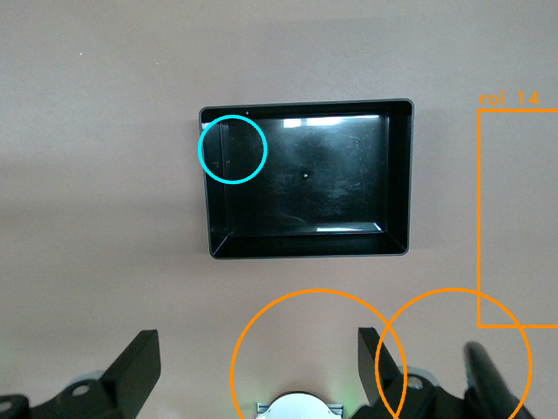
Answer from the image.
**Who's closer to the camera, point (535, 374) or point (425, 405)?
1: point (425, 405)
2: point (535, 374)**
1

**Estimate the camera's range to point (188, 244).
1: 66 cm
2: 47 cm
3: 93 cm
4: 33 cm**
1

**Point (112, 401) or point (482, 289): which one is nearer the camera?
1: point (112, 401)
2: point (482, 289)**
1

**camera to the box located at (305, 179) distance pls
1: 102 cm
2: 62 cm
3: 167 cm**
2

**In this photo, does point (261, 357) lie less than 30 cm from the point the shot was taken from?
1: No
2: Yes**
1

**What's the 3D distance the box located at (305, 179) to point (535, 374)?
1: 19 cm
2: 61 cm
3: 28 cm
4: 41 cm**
2

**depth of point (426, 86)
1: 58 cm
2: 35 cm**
1

